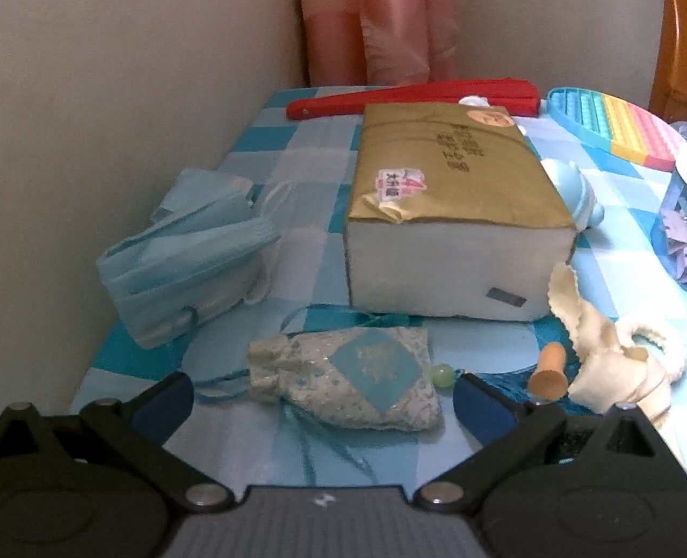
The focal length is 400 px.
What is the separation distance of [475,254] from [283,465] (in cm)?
11.3

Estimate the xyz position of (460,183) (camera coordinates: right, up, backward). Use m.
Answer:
(0.049, 0.040, -0.161)

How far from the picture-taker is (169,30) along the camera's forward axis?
22.2 centimetres

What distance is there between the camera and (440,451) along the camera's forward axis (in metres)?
0.141

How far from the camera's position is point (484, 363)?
169mm

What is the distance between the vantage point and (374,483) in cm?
13.3

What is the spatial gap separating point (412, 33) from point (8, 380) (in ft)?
1.803

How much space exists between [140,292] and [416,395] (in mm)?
123

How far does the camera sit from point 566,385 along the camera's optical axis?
139mm

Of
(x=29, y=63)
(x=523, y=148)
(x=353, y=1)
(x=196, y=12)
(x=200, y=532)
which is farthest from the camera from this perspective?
(x=353, y=1)

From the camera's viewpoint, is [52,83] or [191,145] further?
[191,145]

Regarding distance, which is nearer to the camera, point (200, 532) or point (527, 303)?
point (200, 532)

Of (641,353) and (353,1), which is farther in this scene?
(353,1)

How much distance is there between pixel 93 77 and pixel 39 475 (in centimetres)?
19.6

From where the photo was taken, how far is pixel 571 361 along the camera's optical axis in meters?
0.164

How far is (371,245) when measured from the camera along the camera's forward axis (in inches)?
6.29

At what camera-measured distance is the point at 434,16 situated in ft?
1.660

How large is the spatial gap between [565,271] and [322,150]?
232 mm

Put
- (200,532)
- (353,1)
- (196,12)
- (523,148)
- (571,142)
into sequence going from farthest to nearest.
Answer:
(353,1) > (571,142) > (196,12) > (523,148) > (200,532)

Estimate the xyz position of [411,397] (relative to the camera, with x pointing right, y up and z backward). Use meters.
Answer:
(0.026, -0.044, -0.144)

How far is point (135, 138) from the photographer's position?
209 mm

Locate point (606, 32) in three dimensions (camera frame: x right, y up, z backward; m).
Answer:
(0.770, 0.710, -0.803)

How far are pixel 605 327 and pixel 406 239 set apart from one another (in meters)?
0.089
